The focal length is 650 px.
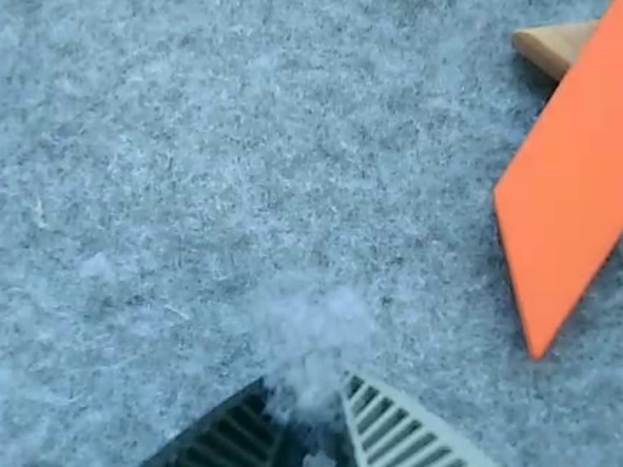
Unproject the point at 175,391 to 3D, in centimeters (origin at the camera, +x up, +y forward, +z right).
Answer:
(-3.2, 13.1, -2.7)

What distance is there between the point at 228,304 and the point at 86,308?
0.098ft

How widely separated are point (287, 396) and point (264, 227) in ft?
0.118

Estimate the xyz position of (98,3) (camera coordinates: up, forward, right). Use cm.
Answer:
(5.1, 15.0, -4.7)

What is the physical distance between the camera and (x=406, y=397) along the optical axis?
0.108 metres

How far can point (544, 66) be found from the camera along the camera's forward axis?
0.425 feet

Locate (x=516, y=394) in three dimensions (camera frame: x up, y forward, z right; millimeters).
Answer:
(-31, 122, 40)

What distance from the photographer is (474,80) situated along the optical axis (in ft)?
0.443

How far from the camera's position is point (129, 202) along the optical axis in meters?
0.140

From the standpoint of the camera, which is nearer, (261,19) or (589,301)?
(589,301)

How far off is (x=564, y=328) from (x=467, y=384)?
0.072 ft

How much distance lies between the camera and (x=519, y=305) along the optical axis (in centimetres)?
11.8

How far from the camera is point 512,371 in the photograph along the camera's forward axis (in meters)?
0.123

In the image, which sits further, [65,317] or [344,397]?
[65,317]

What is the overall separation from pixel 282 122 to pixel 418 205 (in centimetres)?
3.4

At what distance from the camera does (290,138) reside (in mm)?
138

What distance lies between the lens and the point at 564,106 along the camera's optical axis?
0.116m

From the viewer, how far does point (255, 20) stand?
14.4 cm

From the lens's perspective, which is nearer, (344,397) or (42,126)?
(344,397)

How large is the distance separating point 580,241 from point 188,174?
0.080 m

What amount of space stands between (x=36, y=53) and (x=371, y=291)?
91 mm
